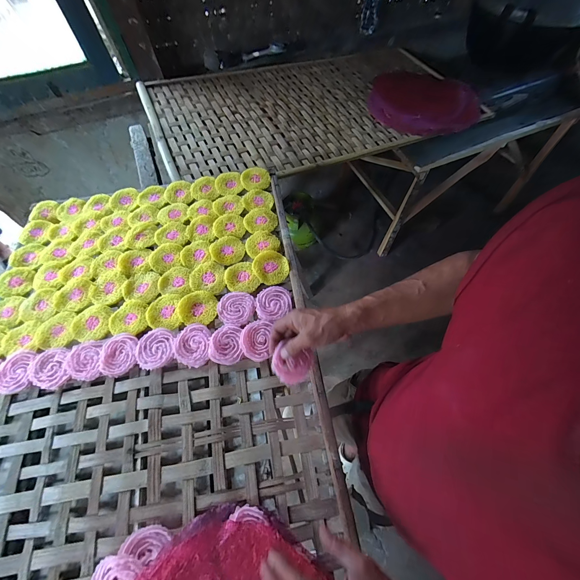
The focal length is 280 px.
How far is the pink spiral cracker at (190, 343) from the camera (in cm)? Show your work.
Endpoints: (192, 324), (192, 368)
Physical size ≈ 8.2 cm
Size in pixels = 368 − 324 = 44 px
Distance = focal length × physical size / size in pixels = 280 × 8.2 / 44 = 52.2 cm
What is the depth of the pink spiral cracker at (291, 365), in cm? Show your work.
Endpoints: (302, 350), (290, 386)
Physical size ≈ 6.2 cm
Size in pixels = √((302 − 290)² + (386 − 350)²) = 38 px
Distance = focal length × physical size / size in pixels = 280 × 6.2 / 38 = 45.7 cm
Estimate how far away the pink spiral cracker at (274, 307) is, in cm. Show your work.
Endpoints: (272, 286), (272, 323)
Physical size ≈ 7.5 cm
Size in pixels = 323 − 286 = 37 px
Distance = focal length × physical size / size in pixels = 280 × 7.5 / 37 = 56.8 cm
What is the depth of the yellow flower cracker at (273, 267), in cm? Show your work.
Endpoints: (252, 267), (289, 267)
Physical size ≈ 8.1 cm
Size in pixels = 289 − 252 = 37 px
Distance = focal length × physical size / size in pixels = 280 × 8.1 / 37 = 61.3 cm
